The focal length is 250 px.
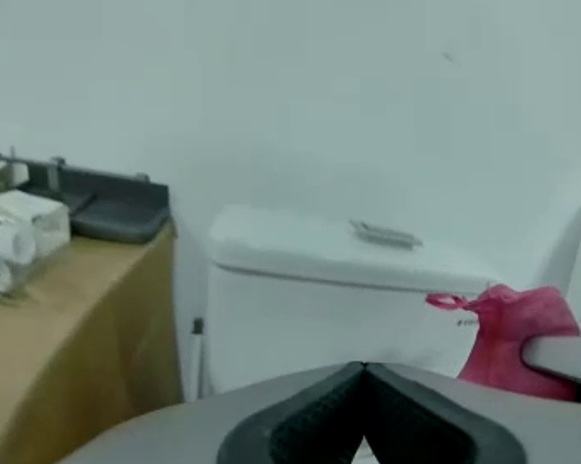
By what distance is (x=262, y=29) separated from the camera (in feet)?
1.132

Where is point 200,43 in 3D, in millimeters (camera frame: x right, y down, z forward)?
(-152, -284, 347)

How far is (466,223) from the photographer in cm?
45.0

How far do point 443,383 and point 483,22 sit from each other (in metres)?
0.630

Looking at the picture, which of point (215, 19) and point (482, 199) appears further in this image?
point (482, 199)

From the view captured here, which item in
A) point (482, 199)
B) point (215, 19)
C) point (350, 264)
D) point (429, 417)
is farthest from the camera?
point (482, 199)

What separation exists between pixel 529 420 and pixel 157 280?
0.422 meters

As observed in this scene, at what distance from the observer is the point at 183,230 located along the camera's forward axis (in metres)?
0.429

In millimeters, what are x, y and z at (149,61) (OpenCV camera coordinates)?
(-230, -257, 350)

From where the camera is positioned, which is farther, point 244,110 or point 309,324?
point 244,110

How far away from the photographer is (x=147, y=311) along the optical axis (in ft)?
1.120

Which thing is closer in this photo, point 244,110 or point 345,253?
point 345,253

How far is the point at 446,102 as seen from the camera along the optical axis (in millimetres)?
379

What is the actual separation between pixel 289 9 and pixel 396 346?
19.97 inches

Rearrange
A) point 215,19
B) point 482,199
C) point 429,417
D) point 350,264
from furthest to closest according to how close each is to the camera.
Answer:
point 482,199
point 215,19
point 350,264
point 429,417

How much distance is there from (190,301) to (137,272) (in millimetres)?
190

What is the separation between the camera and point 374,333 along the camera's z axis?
251 millimetres

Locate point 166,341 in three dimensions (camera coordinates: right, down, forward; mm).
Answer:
(-222, 185, 424)

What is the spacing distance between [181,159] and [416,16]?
0.465m

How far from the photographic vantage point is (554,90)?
36.2 cm

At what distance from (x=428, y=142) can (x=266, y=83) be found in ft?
0.964

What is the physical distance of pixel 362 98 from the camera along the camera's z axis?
1.242 ft

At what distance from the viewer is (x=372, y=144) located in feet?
1.313
